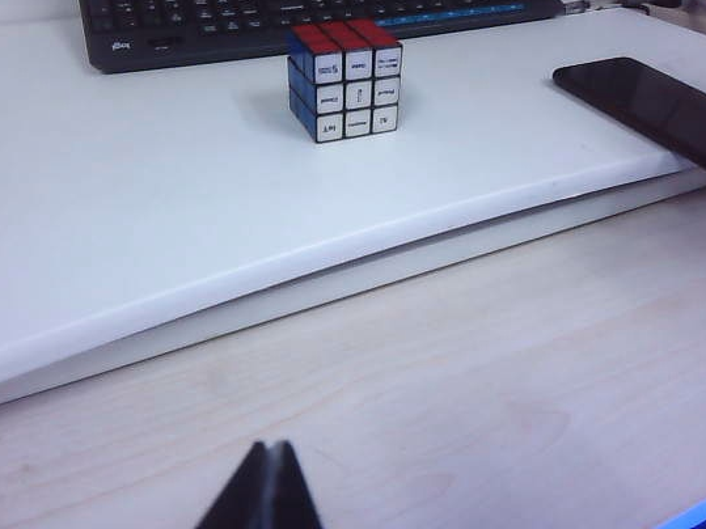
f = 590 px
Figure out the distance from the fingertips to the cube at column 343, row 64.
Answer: About 290 millimeters
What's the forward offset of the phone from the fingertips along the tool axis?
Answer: About 304 millimeters
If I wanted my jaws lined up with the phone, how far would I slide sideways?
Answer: 232 millimeters right
